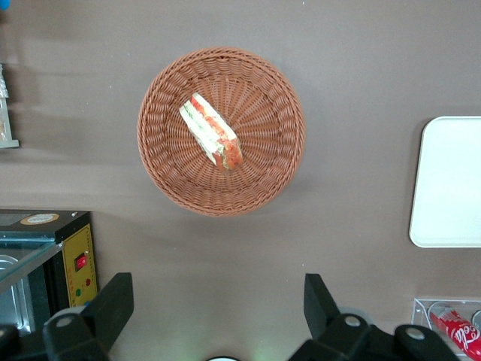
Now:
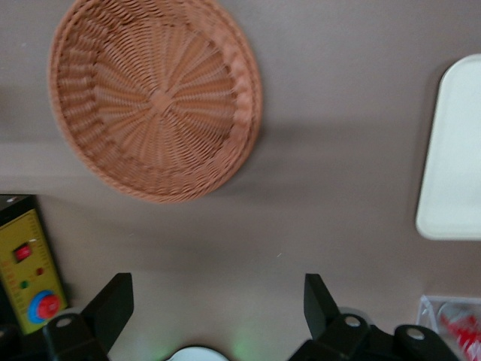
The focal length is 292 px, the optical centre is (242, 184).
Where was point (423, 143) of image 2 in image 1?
[412, 174]
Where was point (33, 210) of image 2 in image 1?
[89, 225]
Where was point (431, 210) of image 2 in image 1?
[419, 225]
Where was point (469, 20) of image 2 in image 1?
[437, 94]
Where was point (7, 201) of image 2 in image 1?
[72, 215]
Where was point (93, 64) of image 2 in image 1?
[169, 105]
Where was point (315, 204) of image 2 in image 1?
[333, 221]
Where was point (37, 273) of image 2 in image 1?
[86, 283]
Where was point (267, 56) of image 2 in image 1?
[304, 108]
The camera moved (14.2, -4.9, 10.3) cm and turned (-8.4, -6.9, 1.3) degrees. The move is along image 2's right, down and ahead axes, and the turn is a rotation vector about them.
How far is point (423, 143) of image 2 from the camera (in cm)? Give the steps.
Match in image 1: (412, 174)
Lens distortion: small
Corrected for the turn = (412, 174) rotated by (8.4, 6.9, -1.3) degrees = (466, 123)
Parallax in x = 466 − 423 = 43 px
Pixels from centre = 466 − 242 = 224 px
Depth = (focal length × move right − pixels from centre × move ahead) ÷ parallax = (292 × 14.2 − 224 × 10.3) ÷ 43 = (4146.4 − 2307.2) ÷ 43 = 1839.2 ÷ 43 = 42.8 cm
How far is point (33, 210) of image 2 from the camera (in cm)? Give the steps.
Match in image 1: (89, 225)
Lens distortion: small
Corrected for the turn = (89, 225) rotated by (8.4, 6.9, -1.3) degrees = (133, 184)
Parallax in x = 133 − 33 = 100 px
Pixels from centre = 133 − 242 = -109 px
Depth = (focal length × move right − pixels from centre × move ahead) ÷ parallax = (292 × 14.2 − (-109) × 10.3) ÷ 100 = (4146.4 − (-1122.7)) ÷ 100 = 5269.1 ÷ 100 = 52.7 cm
